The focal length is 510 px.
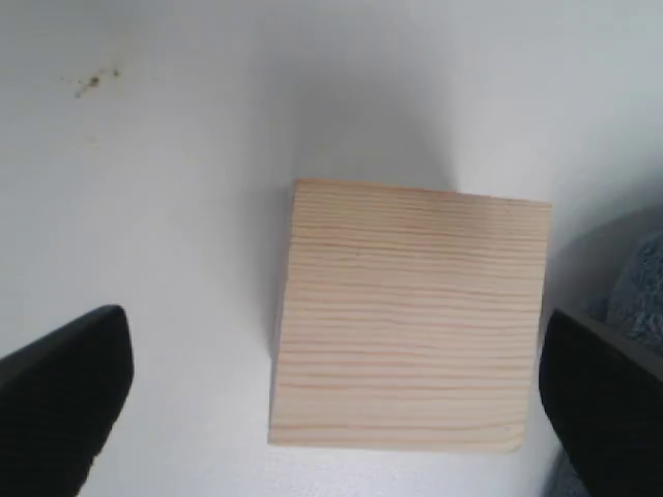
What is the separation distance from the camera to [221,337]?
0.23 meters

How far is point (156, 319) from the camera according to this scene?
22.3 centimetres

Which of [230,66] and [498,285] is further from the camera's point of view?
[230,66]

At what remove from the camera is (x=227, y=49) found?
0.726 ft

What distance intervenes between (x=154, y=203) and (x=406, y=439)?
141mm

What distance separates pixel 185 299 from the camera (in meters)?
0.22

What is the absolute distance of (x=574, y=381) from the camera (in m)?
0.11

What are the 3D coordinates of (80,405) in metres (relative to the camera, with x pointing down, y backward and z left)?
(0.034, -0.100, 0.049)

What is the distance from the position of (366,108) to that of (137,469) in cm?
18.7

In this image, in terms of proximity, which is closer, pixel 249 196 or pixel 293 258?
pixel 293 258

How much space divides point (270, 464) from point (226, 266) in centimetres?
9.2

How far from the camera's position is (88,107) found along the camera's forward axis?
8.50 inches

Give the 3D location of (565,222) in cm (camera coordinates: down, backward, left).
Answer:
(-0.3, -24.4, -11.1)

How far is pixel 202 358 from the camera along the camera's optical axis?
0.740 ft

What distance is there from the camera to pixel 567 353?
0.11 m

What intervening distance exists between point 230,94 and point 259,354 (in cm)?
11.5

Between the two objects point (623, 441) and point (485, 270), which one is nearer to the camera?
point (623, 441)

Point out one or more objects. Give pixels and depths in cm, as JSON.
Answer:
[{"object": "wooden cube", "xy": [409, 321], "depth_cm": 15.0}]
